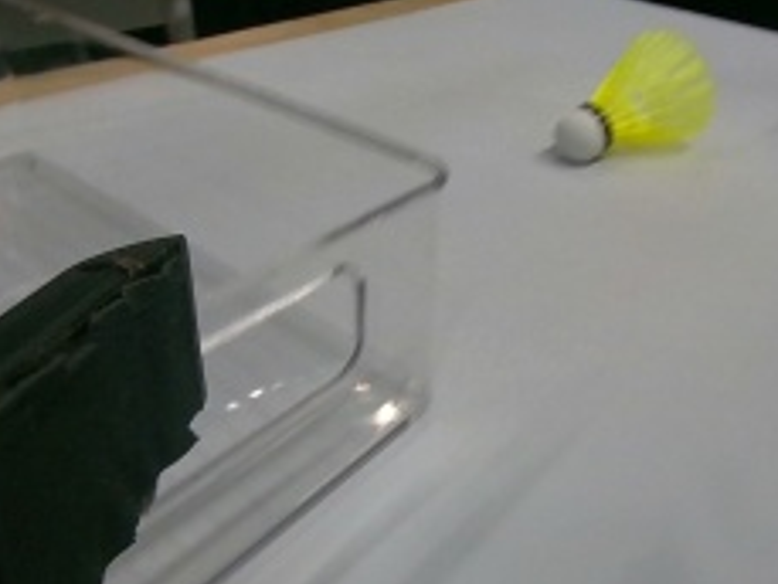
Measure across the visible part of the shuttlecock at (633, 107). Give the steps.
Actual size ≈ 5.2 cm
Edge pixels: (603, 79), (673, 144)
Apparent size = √((673 − 603)² + (144 − 79)²) = 96 px
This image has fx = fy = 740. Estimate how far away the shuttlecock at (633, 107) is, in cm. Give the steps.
Depth = focal length × actual size / apparent size = 740 × 5.2 / 96 = 40.1 cm
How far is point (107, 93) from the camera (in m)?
0.278
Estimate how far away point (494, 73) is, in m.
0.495
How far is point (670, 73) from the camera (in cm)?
38.2
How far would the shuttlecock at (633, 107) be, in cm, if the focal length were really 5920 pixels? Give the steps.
Depth = focal length × actual size / apparent size = 5920 × 5.2 / 96 = 320.7 cm
